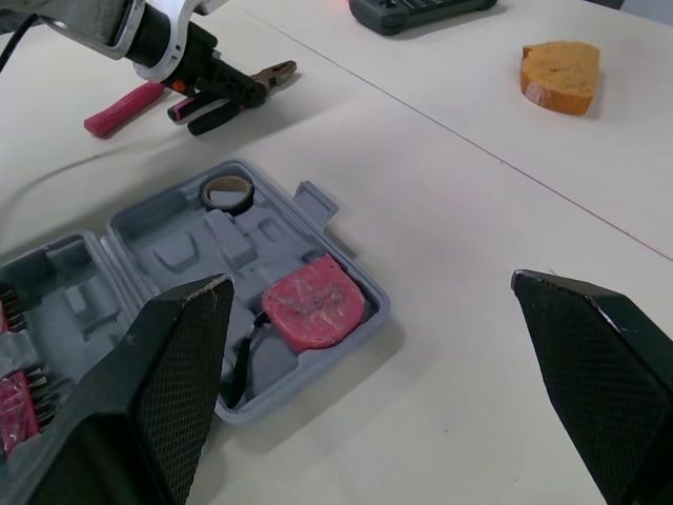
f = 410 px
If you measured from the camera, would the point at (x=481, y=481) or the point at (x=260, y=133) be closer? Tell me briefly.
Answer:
The point at (x=481, y=481) is nearer.
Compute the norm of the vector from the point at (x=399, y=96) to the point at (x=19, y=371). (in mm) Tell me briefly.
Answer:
Around 403 mm.
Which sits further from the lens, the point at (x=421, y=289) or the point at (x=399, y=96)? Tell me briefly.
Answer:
The point at (x=399, y=96) is farther.
